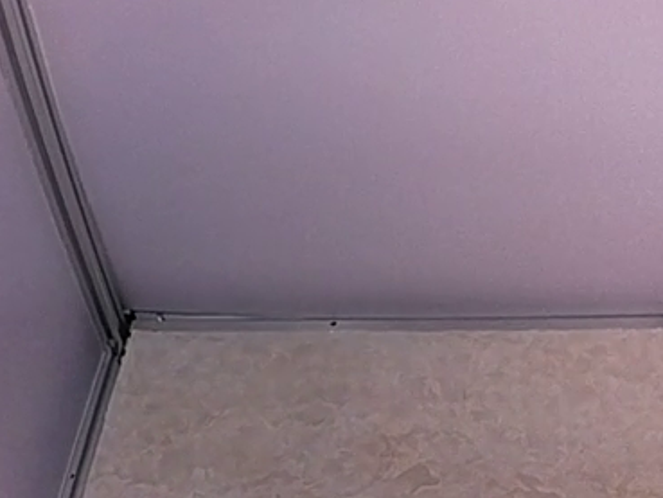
point (117, 180) further than 0.41 metres from cam
Answer:
Yes
what's the real distance point (408, 193) to point (295, 171)
(Unit: meters) Just the number.
Answer:
0.117
How much is the distance from point (117, 180) to point (8, 376)? (Unit: meters) Just the number.
Answer:
0.234
I'd like the distance from the camera to point (8, 376). (Unit: meters) Just the number.
Answer:
0.520
Report the depth value at point (408, 193). (Unit: meters) Just the number.
Answer:
0.646
Find the depth of point (252, 400). (Unit: meters) Just the number.
Answer:
0.658
What's the range from the camera to point (295, 171)? (Unit: meters) Just the number.
Answer:
0.631
